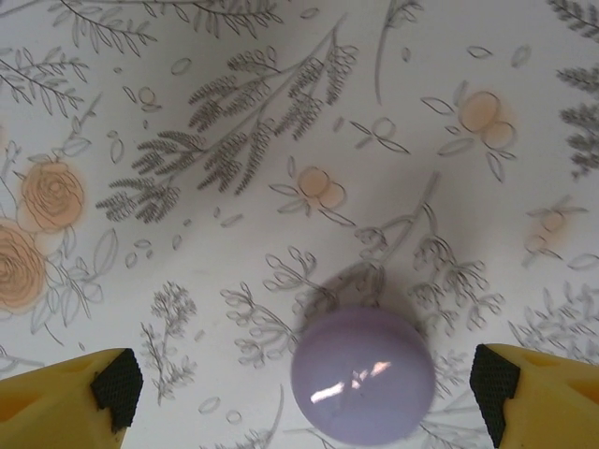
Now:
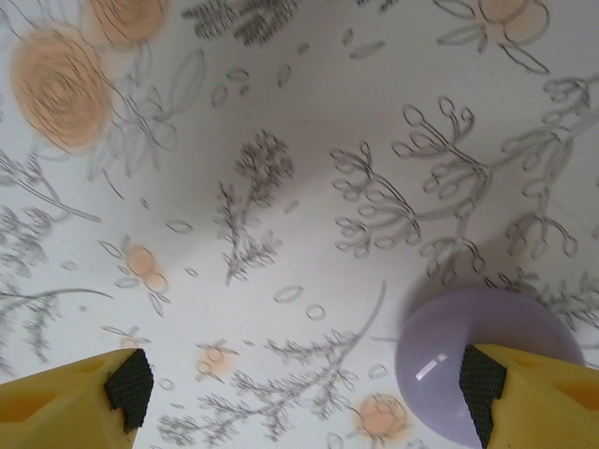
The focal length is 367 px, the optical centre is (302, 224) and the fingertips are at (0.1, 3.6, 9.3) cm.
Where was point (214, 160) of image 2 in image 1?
[134, 307]
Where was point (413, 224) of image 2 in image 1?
[292, 338]
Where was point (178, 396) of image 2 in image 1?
out of view
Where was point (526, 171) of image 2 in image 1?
[360, 291]
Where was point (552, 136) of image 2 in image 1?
[370, 265]
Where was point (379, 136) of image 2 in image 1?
[253, 277]
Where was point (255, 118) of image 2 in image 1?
[161, 273]
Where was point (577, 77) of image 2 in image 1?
[373, 226]
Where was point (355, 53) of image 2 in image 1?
[224, 223]
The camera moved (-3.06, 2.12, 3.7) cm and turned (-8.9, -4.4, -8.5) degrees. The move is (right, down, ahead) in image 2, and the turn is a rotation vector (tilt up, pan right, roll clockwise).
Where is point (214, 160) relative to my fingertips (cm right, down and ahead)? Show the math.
In image 1: (134, 307)
Lens distortion: small
Corrected for the turn = (134, 307) rotated by (8.9, 4.4, 8.5) degrees = (164, 225)
Shift in y = 225 - 160 = 65 px
Pixels from centre = 225 - 224 = 1 px
Depth = (focal length × move down - pixels from centre × move ahead) / shift = (367 × 2.12 - 1 × 3.7) / 65 = (778.04 - 3.7) / 65 = 774.34 / 65 = 11.9 cm
Right of the camera = (x - centre x) × depth / focal length = (214 - 302) × 11.9 / 367 = -2.9 cm
Down from the camera = (y - centre y) × depth / focal length = (160 - 224) × 11.9 / 367 = -2.1 cm
From the fingertips = (right, down, depth) - fingertips = (-2.9, -2.1, 11.9) - (0.1, 3.6, 9.3) = (-3.0, -5.7, 2.6) cm
If I closed now, would that point be between the fingertips? no
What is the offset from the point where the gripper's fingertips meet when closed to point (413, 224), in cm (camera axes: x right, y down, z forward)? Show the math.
In image 1: (292, 338)
Lens distortion: small
Corrected for the turn = (292, 338) rotated by (8.9, 4.4, 8.5) degrees = (308, 277)
Shift in x = 308 - 413 = -105 px
Pixels from centre = 308 - 302 = 6 px
Depth = (focal length × move right - pixels from centre × move ahead) / shift = (367 × (-3.06) - 6 × 3.7) / (-105) = (-1123.02 - 22.2) / (-105) = -1145.22 / (-105) = 10.9 cm
Right of the camera = (x - centre x) × depth / focal length = (413 - 302) × 10.9 / 367 = 3.3 cm
Down from the camera = (y - centre y) × depth / focal length = (224 - 224) × 10.9 / 367 = 0.0 cm
From the fingertips = (right, down, depth) - fingertips = (3.3, 0.0, 10.9) - (0.1, 3.6, 9.3) = (3.2, -3.6, 1.6) cm
If I closed now, would that point be between the fingertips? no
